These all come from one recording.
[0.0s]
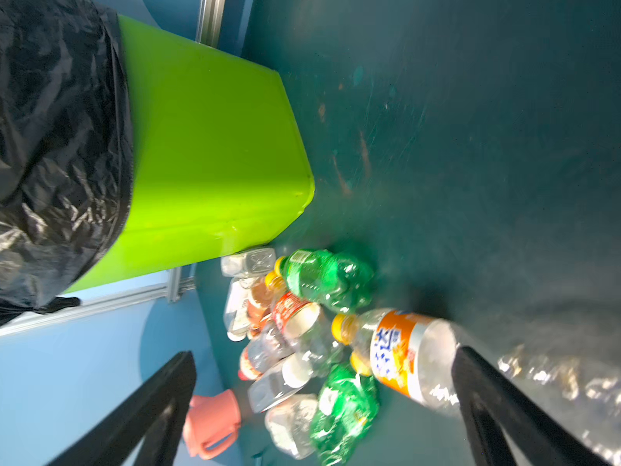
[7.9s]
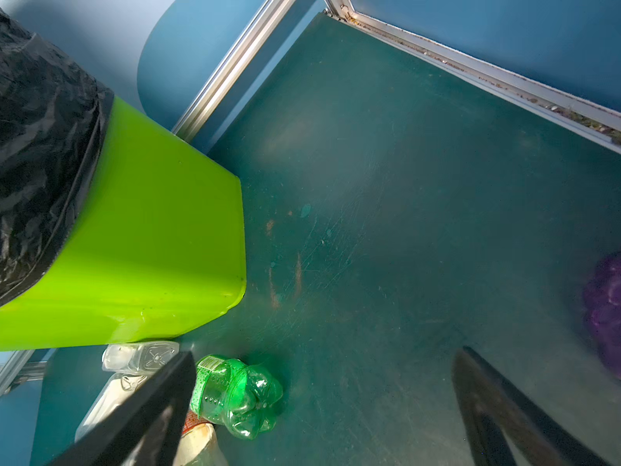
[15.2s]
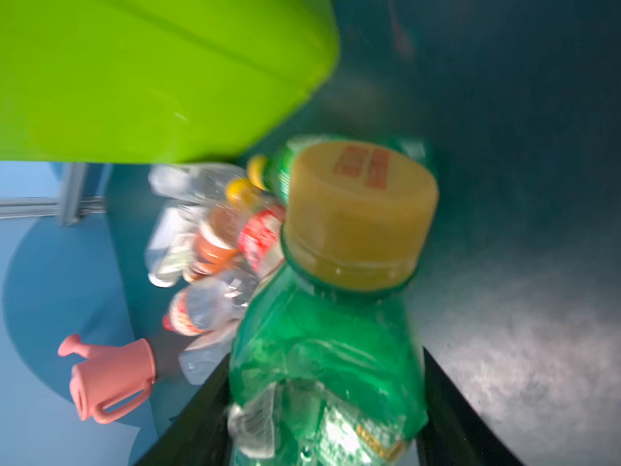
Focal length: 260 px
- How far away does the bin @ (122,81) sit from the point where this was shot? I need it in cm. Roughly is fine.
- ~17 cm
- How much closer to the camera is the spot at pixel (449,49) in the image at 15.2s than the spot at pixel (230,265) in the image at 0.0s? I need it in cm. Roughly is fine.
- 32 cm
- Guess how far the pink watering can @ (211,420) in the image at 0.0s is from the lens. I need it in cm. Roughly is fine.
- ~70 cm
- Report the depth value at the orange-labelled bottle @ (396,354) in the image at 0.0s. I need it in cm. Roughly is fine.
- ~22 cm
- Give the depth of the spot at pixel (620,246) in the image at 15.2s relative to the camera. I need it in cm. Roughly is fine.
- ~13 cm
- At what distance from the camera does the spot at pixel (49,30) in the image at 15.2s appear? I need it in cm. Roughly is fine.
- ~13 cm
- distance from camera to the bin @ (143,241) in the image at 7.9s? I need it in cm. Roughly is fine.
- ~29 cm
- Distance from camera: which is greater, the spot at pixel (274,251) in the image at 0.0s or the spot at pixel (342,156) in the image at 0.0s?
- The spot at pixel (274,251) in the image at 0.0s
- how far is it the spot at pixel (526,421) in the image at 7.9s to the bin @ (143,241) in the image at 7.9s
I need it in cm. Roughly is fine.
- ~32 cm
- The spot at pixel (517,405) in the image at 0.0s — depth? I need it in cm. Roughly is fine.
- ~7 cm
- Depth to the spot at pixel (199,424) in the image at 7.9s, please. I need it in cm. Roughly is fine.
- ~33 cm
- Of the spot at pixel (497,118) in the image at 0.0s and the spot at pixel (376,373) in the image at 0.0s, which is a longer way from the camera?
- The spot at pixel (376,373) in the image at 0.0s
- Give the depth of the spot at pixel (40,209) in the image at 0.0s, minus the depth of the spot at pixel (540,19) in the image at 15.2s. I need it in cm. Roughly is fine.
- 6 cm
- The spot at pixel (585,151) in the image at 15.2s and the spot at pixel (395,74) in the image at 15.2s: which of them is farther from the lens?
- The spot at pixel (395,74) in the image at 15.2s
